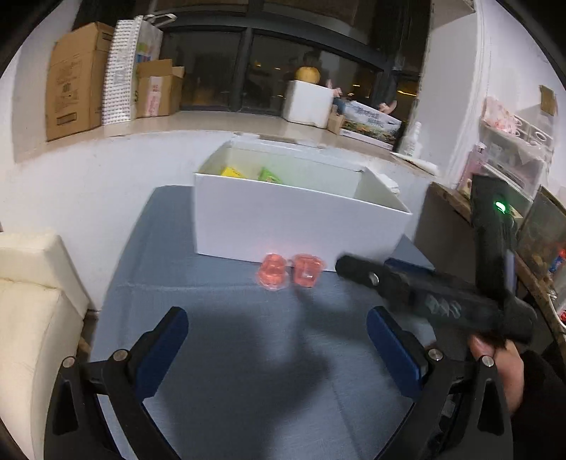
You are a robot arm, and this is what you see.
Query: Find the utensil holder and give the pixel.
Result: can't see any utensil holder
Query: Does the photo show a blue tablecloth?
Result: yes
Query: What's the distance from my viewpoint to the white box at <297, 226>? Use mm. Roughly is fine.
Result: 266 millimetres
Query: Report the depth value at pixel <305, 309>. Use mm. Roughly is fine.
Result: 257 millimetres
